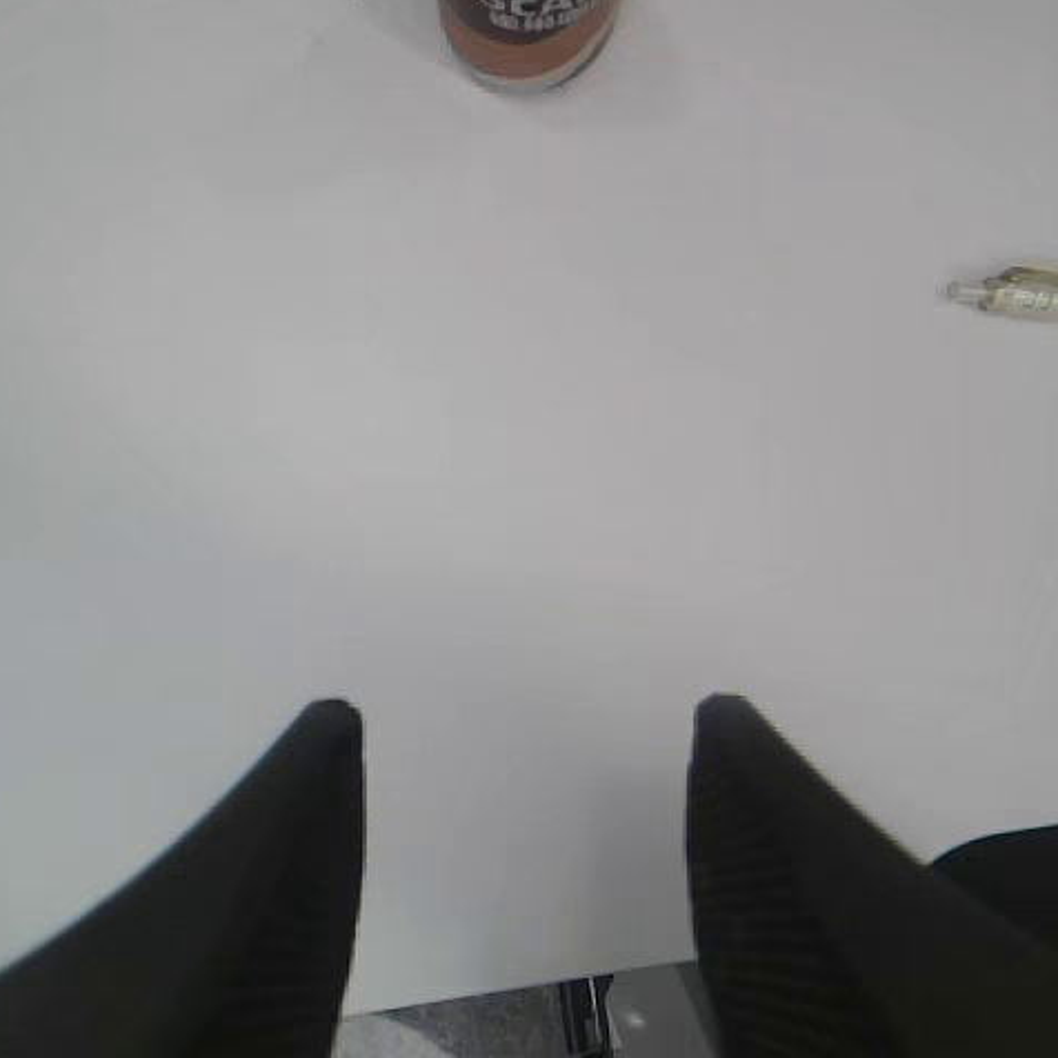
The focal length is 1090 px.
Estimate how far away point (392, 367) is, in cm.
35.7
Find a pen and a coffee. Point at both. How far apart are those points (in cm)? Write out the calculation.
Pen: at (1023, 292), depth ≈ 35.0 cm
Coffee: at (523, 41), depth ≈ 32.5 cm
Offset in the image plane ≈ 17.4 cm
Depth offset = 35.0 − 32.5 = 2.5 cm
Distance = √(offset in the image plane² + depth offset²) = √(17.4² + 2.5²) = 17.6 cm
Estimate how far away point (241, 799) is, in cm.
9.5
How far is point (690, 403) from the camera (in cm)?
35.8
